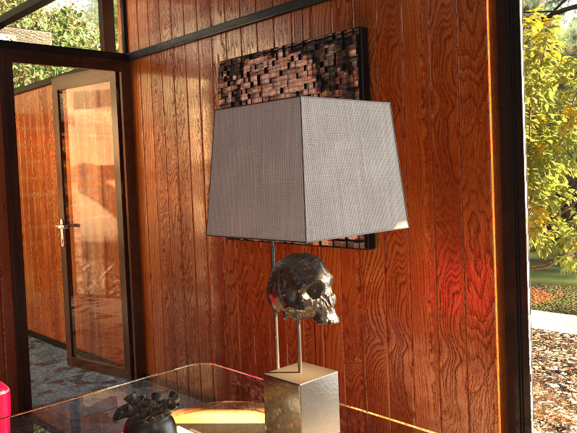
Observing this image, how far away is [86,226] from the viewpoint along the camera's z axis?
13.6 ft

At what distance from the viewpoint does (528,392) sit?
7.23ft

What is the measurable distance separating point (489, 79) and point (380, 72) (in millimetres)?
471

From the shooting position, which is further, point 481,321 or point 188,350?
point 188,350

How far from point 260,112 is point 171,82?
2382 millimetres

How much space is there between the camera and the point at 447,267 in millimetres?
2314

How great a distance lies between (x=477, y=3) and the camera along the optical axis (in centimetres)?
214

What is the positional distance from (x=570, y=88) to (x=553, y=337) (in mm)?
817

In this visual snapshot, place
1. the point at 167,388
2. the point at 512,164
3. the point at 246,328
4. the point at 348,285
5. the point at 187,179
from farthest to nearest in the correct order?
the point at 187,179 → the point at 246,328 → the point at 348,285 → the point at 512,164 → the point at 167,388

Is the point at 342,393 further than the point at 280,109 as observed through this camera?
Yes

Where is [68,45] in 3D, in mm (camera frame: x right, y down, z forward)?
(-1234, -957, 3615)

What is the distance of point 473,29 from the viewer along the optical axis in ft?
7.08

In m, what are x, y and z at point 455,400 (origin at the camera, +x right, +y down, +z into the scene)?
(0.61, 0.67, 2.33)

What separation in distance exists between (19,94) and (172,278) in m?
2.45

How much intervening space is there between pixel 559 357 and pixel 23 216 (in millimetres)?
4365

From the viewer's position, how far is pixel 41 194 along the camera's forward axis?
16.2 ft

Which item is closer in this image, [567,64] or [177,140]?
[567,64]

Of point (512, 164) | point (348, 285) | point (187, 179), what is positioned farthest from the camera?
point (187, 179)

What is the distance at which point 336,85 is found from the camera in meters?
2.56

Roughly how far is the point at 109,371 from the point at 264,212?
10.4ft

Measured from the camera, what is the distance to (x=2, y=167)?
3373 millimetres

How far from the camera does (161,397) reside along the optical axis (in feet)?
4.18

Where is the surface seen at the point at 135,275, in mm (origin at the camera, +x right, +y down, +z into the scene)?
(-920, 353, 3897)
